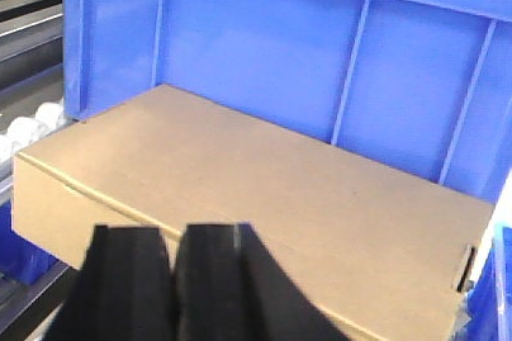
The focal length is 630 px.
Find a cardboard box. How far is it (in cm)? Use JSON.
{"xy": [373, 240], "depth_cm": 32.3}
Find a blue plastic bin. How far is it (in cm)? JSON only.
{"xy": [276, 1], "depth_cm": 40.4}
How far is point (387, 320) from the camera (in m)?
0.269
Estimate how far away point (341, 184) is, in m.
0.374
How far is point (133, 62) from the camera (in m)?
0.488
